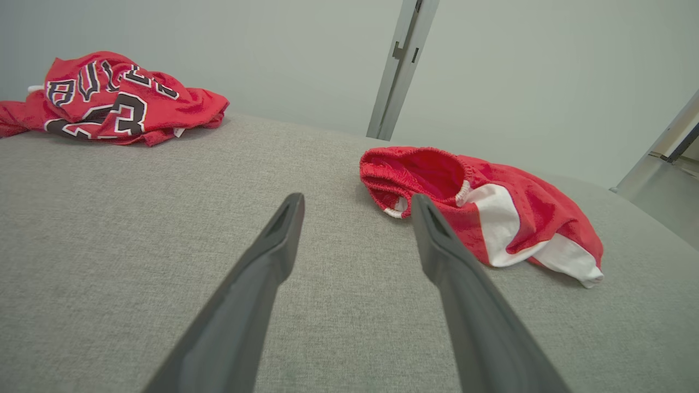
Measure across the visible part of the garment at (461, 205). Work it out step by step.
Physical span ≈ 25.7 cm
Endpoints: (364, 182), (600, 240)
Apparent span = sqrt((600 - 364)^2 + (240 - 182)^2) = 243 px
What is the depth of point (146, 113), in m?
0.297
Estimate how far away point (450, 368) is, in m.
0.177
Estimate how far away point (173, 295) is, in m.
0.172
